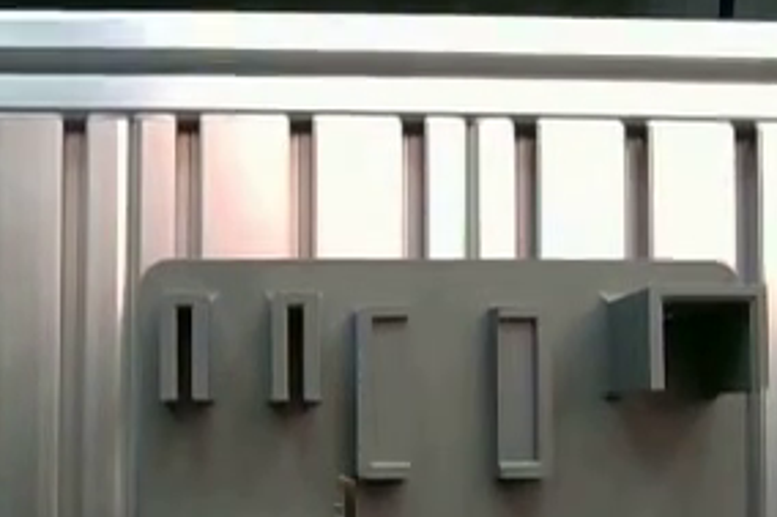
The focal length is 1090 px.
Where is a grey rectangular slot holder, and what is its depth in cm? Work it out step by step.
Location: (518, 346)
Opposite edges: (518, 309), (524, 479)
Size in the image = sqrt((524 - 518)^2 + (479 - 309)^2) = 170 px
Actual size: about 5.7 cm
Distance = focal length * actual size / size in the image = 1090 * 5.7 / 170 = 36.5 cm
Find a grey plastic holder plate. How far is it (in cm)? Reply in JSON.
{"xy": [452, 381], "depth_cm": 37.2}
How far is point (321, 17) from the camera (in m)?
0.381
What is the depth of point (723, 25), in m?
0.384
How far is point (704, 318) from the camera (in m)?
0.366
